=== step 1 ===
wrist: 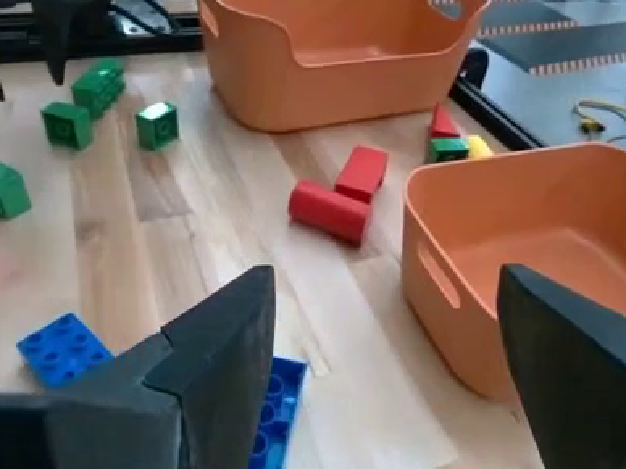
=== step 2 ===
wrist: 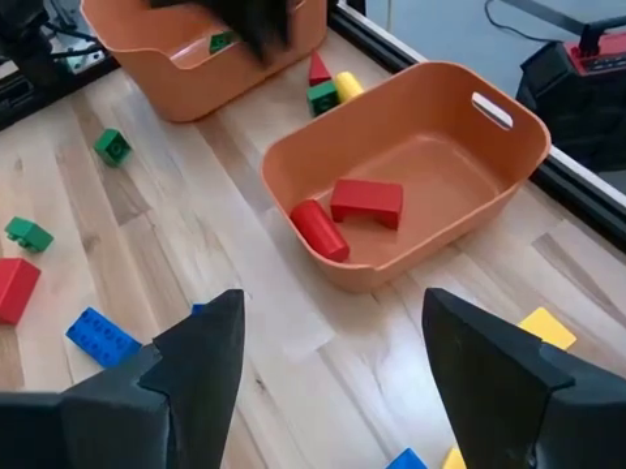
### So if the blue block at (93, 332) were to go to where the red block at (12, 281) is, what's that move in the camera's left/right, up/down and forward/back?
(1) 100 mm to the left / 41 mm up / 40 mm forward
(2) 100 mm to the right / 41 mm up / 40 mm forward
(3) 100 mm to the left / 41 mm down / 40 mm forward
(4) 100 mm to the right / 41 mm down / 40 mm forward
1

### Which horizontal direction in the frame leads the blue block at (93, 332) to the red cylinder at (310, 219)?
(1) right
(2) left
1

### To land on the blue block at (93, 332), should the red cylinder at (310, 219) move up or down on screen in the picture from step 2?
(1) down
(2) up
1

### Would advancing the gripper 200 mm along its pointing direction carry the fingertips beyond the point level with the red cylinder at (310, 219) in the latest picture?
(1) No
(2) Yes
1

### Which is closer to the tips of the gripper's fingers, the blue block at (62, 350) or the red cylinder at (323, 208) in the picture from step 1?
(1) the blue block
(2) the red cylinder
1

